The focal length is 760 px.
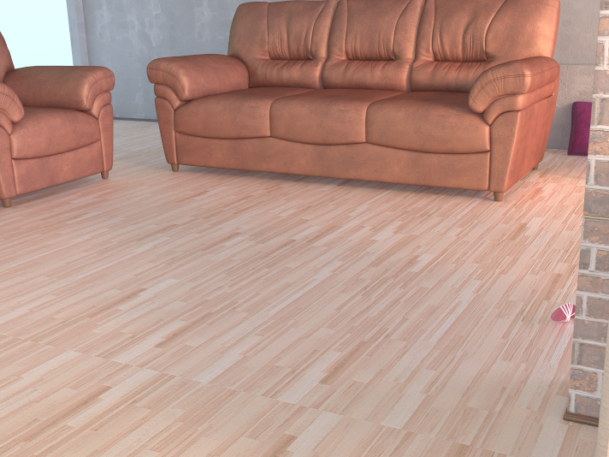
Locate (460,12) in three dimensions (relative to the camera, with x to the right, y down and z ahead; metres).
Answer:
(0.87, -1.20, 4.21)

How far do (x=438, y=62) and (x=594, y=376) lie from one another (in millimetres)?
2940

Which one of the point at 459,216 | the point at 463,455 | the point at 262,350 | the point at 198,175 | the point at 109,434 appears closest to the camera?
the point at 463,455

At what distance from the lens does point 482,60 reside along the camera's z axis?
4188 mm

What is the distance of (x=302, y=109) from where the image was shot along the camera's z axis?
13.0 ft

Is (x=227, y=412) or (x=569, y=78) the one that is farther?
(x=569, y=78)

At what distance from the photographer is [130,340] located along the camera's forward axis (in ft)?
7.14

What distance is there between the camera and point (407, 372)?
1.93m

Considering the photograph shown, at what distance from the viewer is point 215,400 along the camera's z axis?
182 centimetres

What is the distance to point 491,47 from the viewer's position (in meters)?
4.11

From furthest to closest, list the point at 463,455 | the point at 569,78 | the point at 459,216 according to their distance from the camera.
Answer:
the point at 569,78 > the point at 459,216 > the point at 463,455

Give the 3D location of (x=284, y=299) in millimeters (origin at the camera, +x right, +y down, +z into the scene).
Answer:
(-65, 229, 2456)

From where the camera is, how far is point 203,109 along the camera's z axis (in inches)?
167

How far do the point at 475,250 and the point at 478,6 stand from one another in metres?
1.86

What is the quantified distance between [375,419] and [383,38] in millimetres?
3097

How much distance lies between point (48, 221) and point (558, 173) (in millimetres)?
2699

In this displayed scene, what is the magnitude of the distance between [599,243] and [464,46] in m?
2.85

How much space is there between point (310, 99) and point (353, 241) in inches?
47.2

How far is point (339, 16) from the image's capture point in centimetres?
455

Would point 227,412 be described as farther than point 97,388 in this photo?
No

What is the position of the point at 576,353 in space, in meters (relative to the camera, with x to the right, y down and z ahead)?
(0.59, 0.27, 1.64)

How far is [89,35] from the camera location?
676 centimetres

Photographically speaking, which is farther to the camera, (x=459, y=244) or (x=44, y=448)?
(x=459, y=244)
